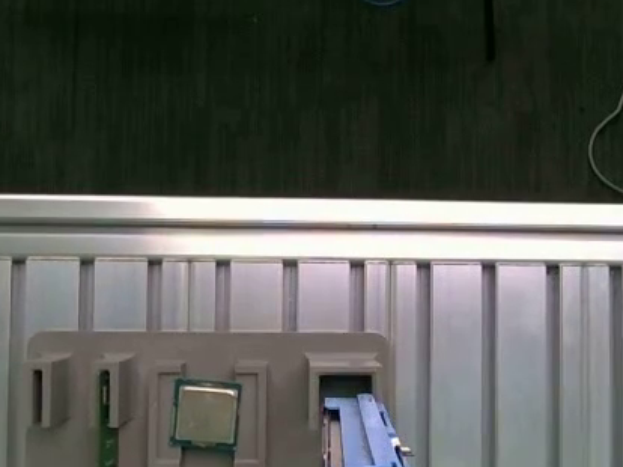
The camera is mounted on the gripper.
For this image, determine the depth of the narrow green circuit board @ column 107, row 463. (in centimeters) 31.8 centimeters
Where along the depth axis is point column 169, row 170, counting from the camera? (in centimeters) 120.1 centimeters
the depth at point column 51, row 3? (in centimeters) 123.3 centimeters
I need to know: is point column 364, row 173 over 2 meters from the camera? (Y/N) N
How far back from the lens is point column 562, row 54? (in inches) 48.6 inches
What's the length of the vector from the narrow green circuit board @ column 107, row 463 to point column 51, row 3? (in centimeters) 115.8 centimeters
